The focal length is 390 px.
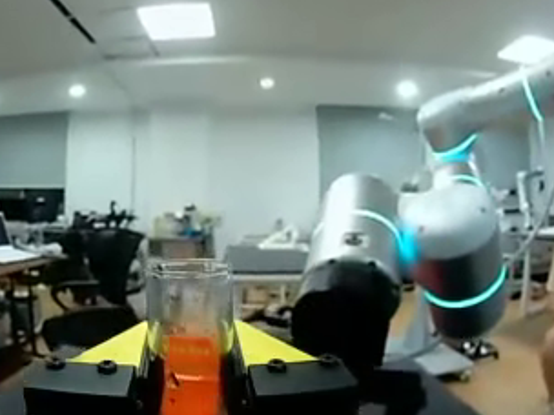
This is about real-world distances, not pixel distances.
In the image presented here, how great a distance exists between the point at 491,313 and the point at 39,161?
593.0 centimetres

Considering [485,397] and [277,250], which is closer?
[485,397]

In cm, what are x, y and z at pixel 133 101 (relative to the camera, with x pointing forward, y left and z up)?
(485.3, 190.7, 145.3)

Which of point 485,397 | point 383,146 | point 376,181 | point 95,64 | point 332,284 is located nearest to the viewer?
point 332,284

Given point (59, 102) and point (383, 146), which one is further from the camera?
point (383, 146)

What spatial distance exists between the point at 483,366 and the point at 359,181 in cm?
245.3

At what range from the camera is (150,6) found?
103.69 inches

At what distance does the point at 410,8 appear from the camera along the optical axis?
284.1 centimetres

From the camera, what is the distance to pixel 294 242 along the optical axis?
2.956m

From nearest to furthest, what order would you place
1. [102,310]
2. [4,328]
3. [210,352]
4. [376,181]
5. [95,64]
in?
[210,352] < [376,181] < [102,310] < [4,328] < [95,64]

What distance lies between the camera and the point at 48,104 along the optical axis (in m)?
4.555

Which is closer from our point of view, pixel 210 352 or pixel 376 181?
pixel 210 352

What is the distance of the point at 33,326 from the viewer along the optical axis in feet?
7.014

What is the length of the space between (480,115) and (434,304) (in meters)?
0.390

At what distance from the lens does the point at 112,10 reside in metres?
2.579

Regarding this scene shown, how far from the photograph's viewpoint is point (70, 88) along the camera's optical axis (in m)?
4.048

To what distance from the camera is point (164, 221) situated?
4059 mm

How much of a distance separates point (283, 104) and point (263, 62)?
5.017ft

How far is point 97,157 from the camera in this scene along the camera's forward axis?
503.3 cm

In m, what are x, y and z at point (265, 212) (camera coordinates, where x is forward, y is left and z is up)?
(5.242, 0.157, -0.062)

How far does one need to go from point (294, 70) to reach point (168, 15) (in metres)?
1.671

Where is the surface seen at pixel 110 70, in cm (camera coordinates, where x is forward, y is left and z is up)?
(367.6, 174.1, 148.2)

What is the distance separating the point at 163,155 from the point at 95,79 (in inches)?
58.61
